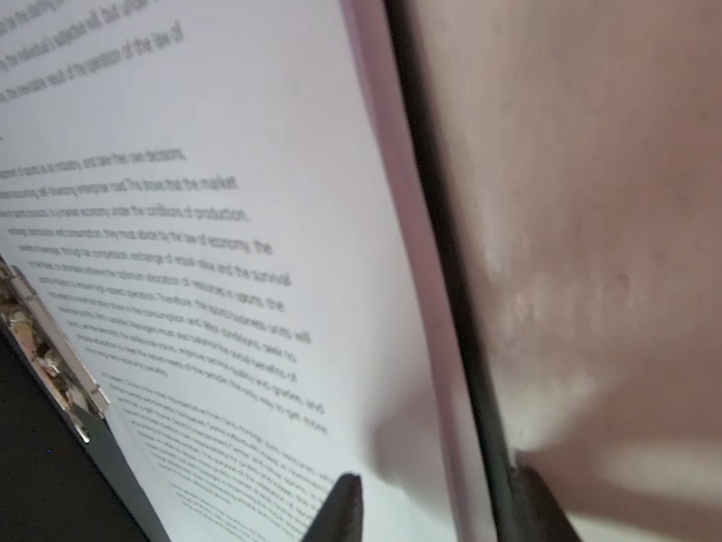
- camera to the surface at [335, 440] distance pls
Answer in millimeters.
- The camera sees the surface at [335, 440] at a depth of 115 millimeters.
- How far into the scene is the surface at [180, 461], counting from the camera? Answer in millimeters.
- The camera sees the surface at [180, 461] at a depth of 195 millimeters.
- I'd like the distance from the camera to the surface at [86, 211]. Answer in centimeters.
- The depth of the surface at [86, 211] is 13.3 centimeters.
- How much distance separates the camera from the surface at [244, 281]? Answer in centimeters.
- From the lens, the surface at [244, 281] is about 10.3 centimeters away.
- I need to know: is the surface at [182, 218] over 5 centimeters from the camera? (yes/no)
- Yes
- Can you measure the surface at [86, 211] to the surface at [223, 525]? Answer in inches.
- The Euclidean distance from the surface at [86, 211] to the surface at [223, 525] measures 5.3 inches.
